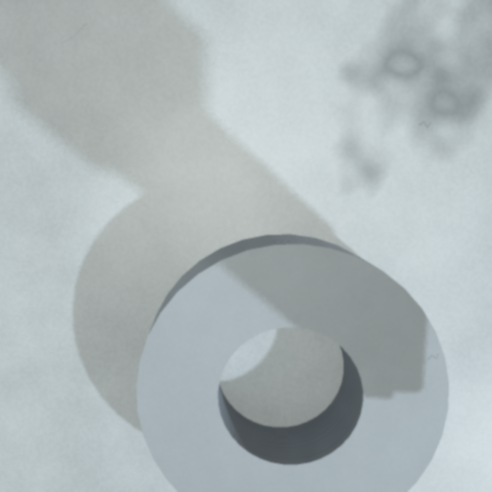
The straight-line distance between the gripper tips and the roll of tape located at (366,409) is 4.0 centimeters.
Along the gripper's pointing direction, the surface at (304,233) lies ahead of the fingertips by 4.6 centimeters.
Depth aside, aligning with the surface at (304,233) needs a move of 2.0 centimeters right and 4.0 centimeters up.
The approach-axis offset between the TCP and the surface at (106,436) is 4.9 centimeters.
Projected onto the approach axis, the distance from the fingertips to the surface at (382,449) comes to 2.7 centimeters.
